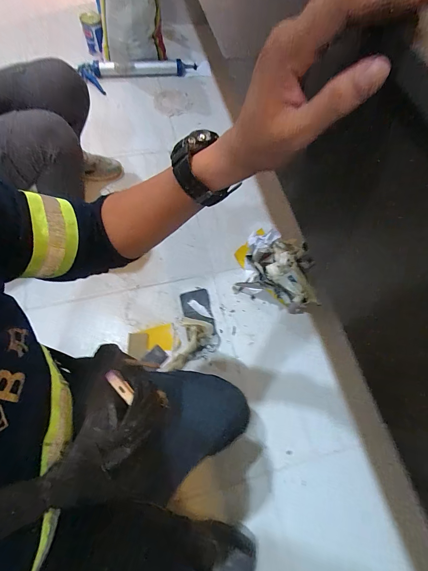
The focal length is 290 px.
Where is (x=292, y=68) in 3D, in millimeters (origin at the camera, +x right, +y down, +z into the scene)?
(51, -141, 187)

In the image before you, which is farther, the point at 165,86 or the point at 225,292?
the point at 165,86

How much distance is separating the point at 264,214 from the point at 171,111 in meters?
0.662

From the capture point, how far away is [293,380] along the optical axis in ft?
2.812

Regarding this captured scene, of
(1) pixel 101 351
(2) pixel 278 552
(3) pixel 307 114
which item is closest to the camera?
(3) pixel 307 114

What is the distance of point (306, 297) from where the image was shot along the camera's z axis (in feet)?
2.991

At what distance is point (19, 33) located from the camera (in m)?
1.457

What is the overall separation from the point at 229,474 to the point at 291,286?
54.8 cm

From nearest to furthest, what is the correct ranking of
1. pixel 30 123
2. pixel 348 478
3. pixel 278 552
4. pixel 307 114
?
pixel 307 114 < pixel 30 123 < pixel 278 552 < pixel 348 478

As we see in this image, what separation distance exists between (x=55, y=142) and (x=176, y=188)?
46.3 centimetres

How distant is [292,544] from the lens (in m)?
0.701

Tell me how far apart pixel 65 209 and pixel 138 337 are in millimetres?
602

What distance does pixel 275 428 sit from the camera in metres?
0.803

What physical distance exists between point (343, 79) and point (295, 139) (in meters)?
0.043

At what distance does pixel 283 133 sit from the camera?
209 mm

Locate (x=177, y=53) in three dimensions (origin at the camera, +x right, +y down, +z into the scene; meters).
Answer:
(-0.188, -1.176, 1.467)

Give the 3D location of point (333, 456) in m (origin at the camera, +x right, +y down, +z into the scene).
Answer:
(0.322, 0.462, 0.781)

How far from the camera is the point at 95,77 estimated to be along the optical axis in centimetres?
133.4

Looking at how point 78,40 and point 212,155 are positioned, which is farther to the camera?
point 78,40

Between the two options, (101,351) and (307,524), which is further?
(307,524)

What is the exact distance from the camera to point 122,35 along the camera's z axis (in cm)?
117.9

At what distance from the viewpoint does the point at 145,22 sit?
48.42 inches

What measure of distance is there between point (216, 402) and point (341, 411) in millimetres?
451
